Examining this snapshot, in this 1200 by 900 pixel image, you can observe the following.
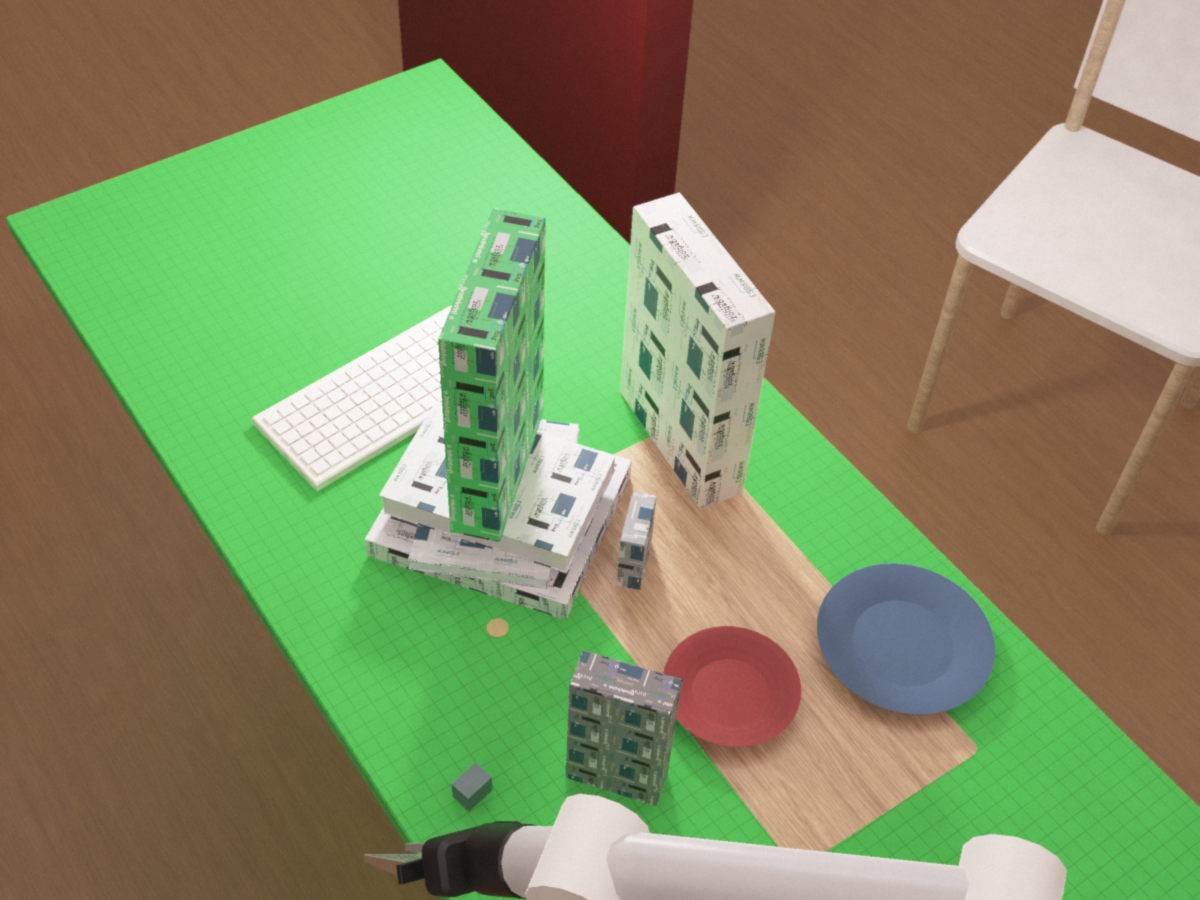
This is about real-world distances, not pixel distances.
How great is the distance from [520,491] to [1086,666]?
1.26 m

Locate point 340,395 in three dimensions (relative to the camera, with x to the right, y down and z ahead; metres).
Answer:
(-0.303, -0.064, 1.733)

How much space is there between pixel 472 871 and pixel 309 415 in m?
0.72

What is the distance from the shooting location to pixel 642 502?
156.5 centimetres

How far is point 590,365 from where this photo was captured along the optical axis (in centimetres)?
180.3

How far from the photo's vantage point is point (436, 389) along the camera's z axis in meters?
1.75

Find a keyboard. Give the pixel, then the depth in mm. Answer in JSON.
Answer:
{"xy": [358, 407], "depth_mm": 1726}

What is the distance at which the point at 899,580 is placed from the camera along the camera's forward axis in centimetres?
159.9

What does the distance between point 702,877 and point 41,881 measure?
4.746 feet

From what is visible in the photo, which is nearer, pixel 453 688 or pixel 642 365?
pixel 453 688

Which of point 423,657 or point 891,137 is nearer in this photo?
point 423,657

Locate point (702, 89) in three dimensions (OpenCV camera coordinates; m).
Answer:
(0.234, -0.823, 3.384)

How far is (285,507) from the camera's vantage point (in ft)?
5.40

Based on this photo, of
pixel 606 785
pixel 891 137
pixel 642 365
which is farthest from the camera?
pixel 891 137

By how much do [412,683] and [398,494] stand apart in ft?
0.66

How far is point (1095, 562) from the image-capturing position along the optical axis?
256.2 centimetres

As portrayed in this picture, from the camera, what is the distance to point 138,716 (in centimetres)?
230.0

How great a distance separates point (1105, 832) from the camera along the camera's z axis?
143.2 centimetres
